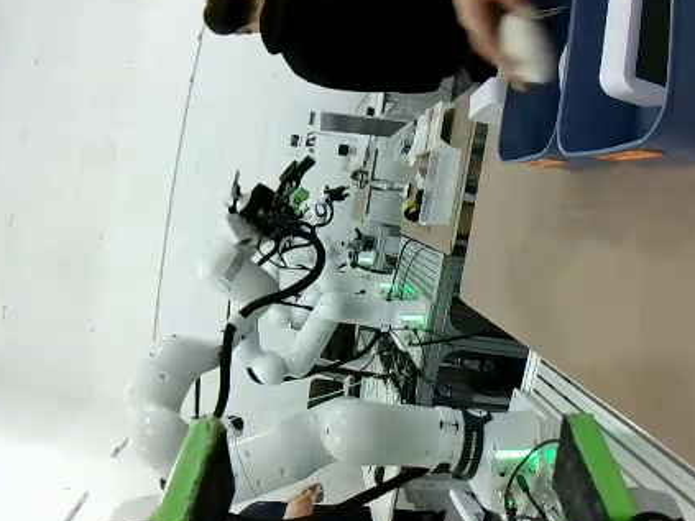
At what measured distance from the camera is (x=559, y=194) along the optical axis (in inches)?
30.22

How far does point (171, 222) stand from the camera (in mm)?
4151

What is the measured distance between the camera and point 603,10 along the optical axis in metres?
0.544

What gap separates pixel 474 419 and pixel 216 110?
3.596 m

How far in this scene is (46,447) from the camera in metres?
3.511

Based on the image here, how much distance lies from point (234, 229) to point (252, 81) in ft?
10.716

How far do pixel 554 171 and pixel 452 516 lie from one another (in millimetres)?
844

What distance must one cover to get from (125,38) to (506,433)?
4.041m

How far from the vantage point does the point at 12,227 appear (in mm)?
3952

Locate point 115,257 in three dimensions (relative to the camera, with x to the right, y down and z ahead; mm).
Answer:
(-1690, -26, 4104)

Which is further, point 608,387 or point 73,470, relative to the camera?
point 73,470

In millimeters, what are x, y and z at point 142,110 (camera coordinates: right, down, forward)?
(-1494, -1081, 4039)

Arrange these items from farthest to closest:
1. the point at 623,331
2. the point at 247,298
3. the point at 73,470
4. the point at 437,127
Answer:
1. the point at 73,470
2. the point at 437,127
3. the point at 247,298
4. the point at 623,331

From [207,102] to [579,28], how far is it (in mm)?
3884

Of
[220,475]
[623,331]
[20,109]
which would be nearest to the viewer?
[220,475]

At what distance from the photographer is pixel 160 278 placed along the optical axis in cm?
417.2

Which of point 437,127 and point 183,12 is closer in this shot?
point 437,127

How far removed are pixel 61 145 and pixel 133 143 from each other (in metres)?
0.563

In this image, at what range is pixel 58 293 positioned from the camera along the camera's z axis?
4.054 metres

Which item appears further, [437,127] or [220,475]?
[437,127]

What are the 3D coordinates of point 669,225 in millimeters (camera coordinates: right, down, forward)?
(298, -33, 494)

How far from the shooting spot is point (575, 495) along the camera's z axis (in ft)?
0.361

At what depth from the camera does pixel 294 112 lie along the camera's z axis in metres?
4.220
